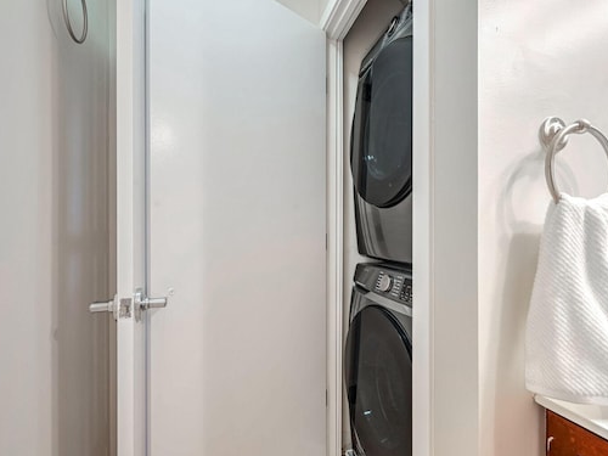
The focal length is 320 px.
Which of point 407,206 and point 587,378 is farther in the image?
point 407,206

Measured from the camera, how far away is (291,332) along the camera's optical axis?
4.45ft

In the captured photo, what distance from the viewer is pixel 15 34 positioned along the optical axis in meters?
0.82

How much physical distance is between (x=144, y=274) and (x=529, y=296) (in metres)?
1.00

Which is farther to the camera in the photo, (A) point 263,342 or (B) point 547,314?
(A) point 263,342

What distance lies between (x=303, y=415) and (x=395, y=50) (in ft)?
4.88

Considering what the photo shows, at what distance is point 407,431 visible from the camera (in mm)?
1009

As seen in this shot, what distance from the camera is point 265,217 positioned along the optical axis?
51.0 inches

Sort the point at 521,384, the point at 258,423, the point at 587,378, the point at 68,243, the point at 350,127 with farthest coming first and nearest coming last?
the point at 350,127 > the point at 258,423 > the point at 68,243 > the point at 521,384 > the point at 587,378

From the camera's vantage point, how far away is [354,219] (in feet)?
5.24

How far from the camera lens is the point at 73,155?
42.6 inches

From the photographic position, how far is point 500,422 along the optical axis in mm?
641

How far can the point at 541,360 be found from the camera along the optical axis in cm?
60

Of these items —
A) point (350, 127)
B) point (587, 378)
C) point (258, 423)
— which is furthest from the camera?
point (350, 127)

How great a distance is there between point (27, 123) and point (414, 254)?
3.46 ft

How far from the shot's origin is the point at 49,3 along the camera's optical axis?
3.18ft

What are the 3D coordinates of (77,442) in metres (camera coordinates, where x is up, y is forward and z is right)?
(-0.73, 1.06, -0.77)

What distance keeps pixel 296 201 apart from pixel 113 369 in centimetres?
111

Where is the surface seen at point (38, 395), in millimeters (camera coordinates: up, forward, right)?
(-460, 853, -726)

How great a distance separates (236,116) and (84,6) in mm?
547

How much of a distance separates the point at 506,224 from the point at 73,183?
1.27 meters

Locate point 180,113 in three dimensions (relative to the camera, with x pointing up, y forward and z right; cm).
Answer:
(38, 108, -41)

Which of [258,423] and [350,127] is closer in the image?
[258,423]
